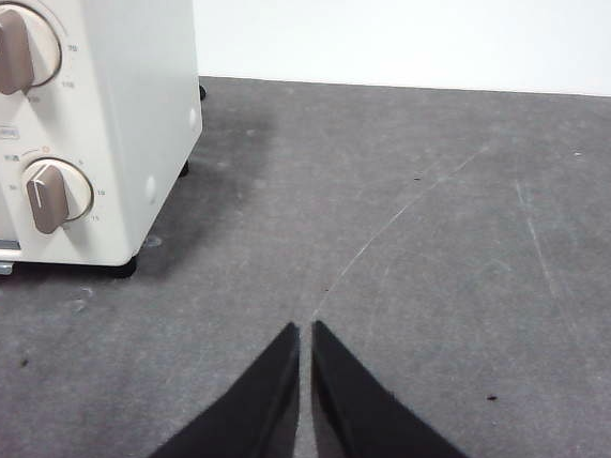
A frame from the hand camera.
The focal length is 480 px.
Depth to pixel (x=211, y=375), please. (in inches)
~10.3 inches
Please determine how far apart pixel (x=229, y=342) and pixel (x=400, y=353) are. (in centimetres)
~9.9 centimetres
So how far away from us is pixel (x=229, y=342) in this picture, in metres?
~0.281 metres
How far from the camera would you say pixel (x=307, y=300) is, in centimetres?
~31.4 centimetres
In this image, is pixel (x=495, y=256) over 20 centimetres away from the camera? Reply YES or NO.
YES
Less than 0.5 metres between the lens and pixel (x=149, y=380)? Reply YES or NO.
YES
